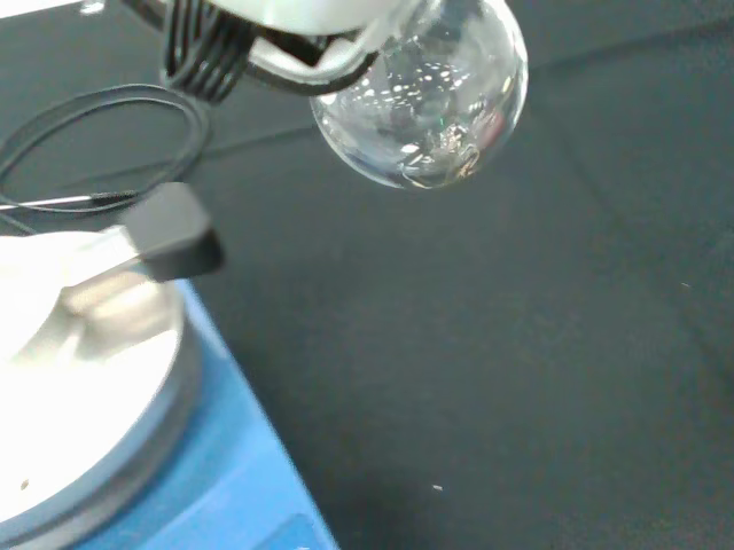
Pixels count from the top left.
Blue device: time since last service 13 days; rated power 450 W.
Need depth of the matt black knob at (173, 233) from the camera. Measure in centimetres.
25.9 cm.
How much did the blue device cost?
Can't tell from the photo.
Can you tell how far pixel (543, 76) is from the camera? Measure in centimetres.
52.1 cm.
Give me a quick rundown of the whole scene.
A clear, rounded glass vessel hangs at the top of the view beside pale and black gripper-like parts. At lower left is a blue device with a shiny round metal bowl or plate and a black block-shaped end on a metal arm. The background is a dark cloth-like surface with a looped black cable on it.
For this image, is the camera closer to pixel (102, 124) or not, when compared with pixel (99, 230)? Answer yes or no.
No.
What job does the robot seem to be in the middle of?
It seems to be handling a piece of round clear glassware near a piece of lab-style equipment.
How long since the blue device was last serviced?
13 days
